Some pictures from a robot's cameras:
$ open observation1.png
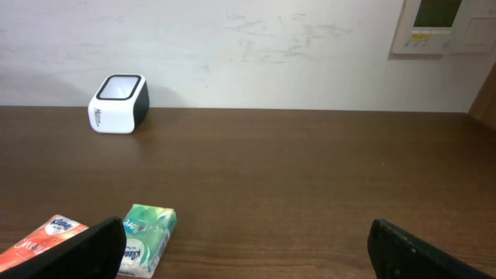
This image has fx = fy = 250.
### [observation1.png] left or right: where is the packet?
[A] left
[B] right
[A]

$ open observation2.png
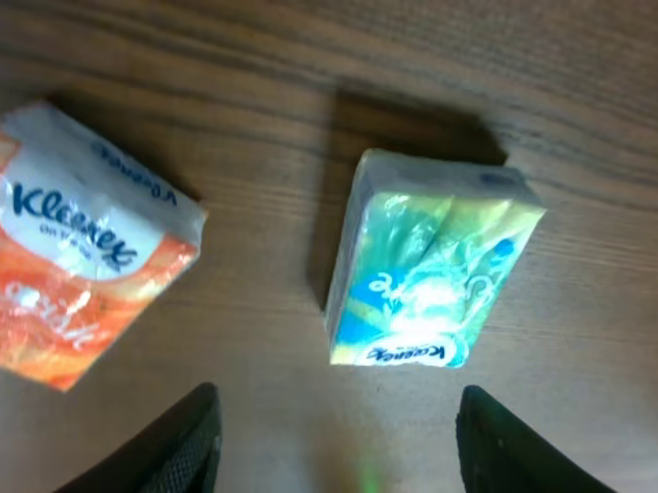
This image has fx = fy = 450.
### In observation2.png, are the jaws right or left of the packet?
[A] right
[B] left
[B]

